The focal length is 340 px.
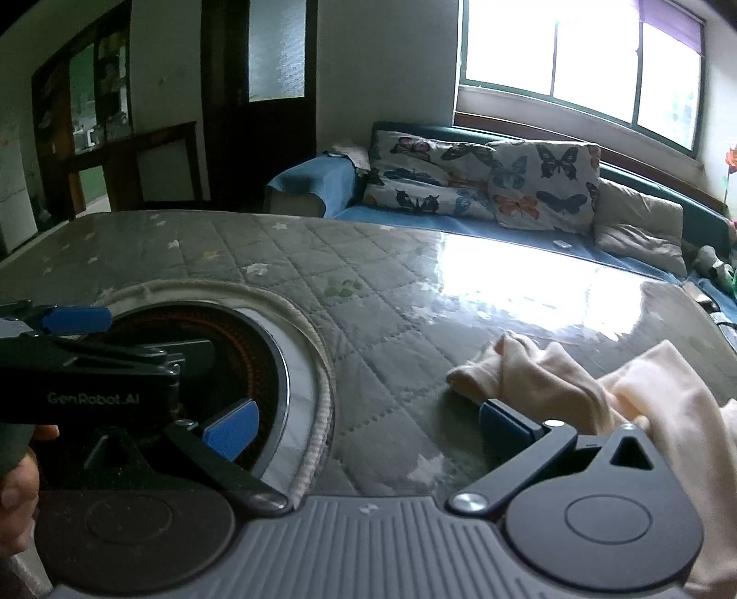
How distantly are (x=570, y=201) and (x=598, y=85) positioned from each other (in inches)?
53.24

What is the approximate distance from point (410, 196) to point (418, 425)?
1380mm

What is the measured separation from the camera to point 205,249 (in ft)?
1.26

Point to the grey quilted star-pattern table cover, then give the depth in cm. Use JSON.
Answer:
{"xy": [369, 295], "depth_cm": 30.3}

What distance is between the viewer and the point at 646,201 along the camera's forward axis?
4.105ft

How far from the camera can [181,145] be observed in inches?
78.37

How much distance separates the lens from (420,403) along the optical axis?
0.678 feet

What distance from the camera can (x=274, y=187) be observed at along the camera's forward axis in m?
1.15

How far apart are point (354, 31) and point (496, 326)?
194.2cm

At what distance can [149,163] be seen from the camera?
2117mm

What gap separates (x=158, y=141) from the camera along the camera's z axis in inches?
69.51

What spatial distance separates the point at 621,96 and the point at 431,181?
1862 millimetres

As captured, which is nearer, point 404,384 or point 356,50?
point 404,384

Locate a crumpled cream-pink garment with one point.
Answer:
(654, 406)

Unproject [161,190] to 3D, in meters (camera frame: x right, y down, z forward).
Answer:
(-1.666, -1.033, 2.248)

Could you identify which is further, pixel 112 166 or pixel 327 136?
pixel 112 166

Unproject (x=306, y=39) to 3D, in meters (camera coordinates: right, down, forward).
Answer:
(-0.366, -1.628, 1.474)

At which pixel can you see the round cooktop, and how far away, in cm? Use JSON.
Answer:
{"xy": [240, 369], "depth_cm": 22.9}

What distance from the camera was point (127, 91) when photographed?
5.799 ft
